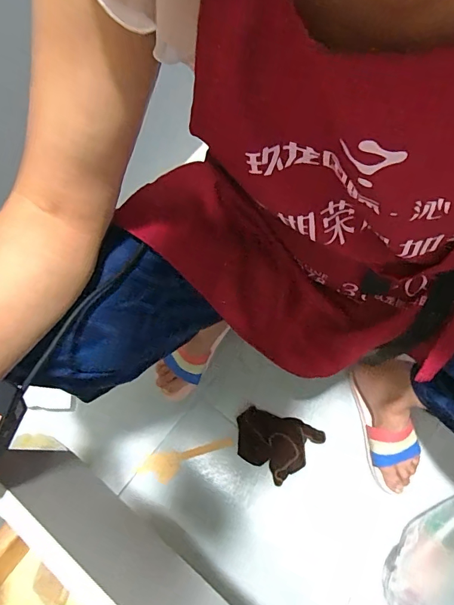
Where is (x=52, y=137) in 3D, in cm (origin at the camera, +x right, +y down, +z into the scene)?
(-12.4, -11.7, 28.9)

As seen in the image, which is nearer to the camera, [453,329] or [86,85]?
[86,85]

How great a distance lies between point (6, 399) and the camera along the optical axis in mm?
282

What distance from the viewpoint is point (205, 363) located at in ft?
2.71

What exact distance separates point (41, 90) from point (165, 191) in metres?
0.21

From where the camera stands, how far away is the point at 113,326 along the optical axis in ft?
1.31

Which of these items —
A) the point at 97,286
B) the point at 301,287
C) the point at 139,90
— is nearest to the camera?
the point at 139,90

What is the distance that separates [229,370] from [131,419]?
0.716ft

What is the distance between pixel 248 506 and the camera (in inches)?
29.80

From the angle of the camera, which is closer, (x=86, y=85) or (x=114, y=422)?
(x=86, y=85)

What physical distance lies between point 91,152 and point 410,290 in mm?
414

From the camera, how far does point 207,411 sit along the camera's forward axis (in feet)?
2.69

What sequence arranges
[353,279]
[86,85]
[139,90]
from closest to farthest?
[86,85], [139,90], [353,279]

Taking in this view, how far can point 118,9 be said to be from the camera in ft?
0.74

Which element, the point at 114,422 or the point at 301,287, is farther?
the point at 114,422

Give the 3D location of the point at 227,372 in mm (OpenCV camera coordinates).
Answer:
(1, 144, 839)

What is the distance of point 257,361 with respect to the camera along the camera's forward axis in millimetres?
851

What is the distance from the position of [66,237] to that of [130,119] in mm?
105

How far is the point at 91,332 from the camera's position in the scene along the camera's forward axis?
384mm

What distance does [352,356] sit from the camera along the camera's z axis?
1.890 feet

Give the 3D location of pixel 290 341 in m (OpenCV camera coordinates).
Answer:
(0.089, 0.055, 0.566)

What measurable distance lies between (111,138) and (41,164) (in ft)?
0.18

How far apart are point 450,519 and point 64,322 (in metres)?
0.71
